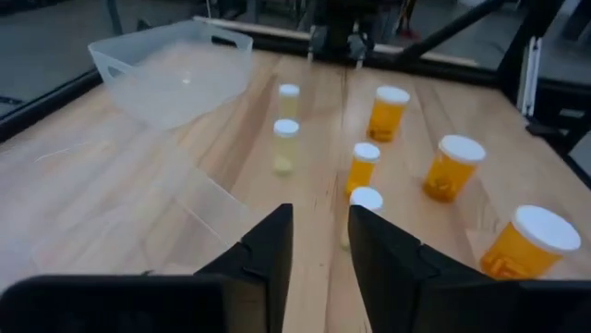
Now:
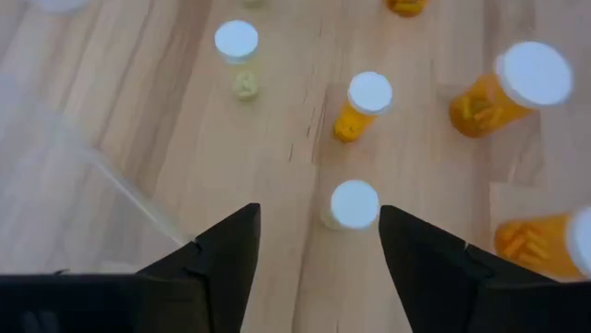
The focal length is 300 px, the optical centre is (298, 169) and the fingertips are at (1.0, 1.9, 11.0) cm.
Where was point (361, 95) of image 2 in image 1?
[361, 151]
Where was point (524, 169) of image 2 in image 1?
[487, 223]
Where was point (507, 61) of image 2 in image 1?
[444, 142]
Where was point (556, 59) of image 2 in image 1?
[471, 142]
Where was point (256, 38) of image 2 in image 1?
[298, 127]
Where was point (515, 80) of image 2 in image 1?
[452, 149]
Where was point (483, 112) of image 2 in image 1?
[445, 185]
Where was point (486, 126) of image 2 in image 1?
[449, 191]
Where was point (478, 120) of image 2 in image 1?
[443, 190]
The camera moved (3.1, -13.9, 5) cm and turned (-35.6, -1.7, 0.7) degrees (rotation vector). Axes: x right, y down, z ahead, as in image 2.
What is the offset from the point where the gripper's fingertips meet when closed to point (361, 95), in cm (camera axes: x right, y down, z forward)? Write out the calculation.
Same point in image 1: (361, 151)
Lens distortion: small
Without the rotation = (361, 151) rotated by (35.6, 1.7, -0.7) degrees = (389, -77)
Parallax in y = -77 − 95 = -172 px
Pixels from centre = -77 − 169 = -246 px
Depth = (focal length × move down − pixels from centre × move ahead) ÷ parallax = (300 × (-13.9) − (-246) × 5) ÷ (-172) = (-4170 − (-1230)) ÷ (-172) = -2940 ÷ (-172) = 17.1 cm
Right of the camera = (x − centre x) × depth ÷ focal length = (361 − 298) × 17.1 ÷ 300 = 3.6 cm
Down from the camera = (y − centre y) × depth ÷ focal length = (95 − 169) × 17.1 ÷ 300 = -4.2 cm
From the fingertips = (right, down, depth) − fingertips = (3.6, -4.2, 17.1) − (1.0, 1.9, 11.0) = (2.6, -6.1, 6.1) cm
Would the fingertips close on that exact spot? no
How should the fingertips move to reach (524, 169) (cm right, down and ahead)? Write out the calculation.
Same point in image 1: (487, 223)
Lens distortion: small
Without the rotation = (487, 223) rotated by (35.6, 1.7, -0.7) degrees = (518, 23)
Parallax in y = 23 − 169 = -146 px
Pixels from centre = 23 − 169 = -146 px
Depth = (focal length × move down − pixels from centre × move ahead) ÷ parallax = (300 × (-13.9) − (-146) × 5) ÷ (-146) = (-4170 − (-730)) ÷ (-146) = -3440 ÷ (-146) = 23.6 cm
Right of the camera ≈ 18.1 cm
Down from the camera ≈ 0.0 cm
From the fingertips = (right, down, depth) − fingertips = (18.1, 0.0, 23.6) − (1.0, 1.9, 11.0) = (17.1, -1.9, 12.6) cm
Would the fingertips close on that exact spot? no
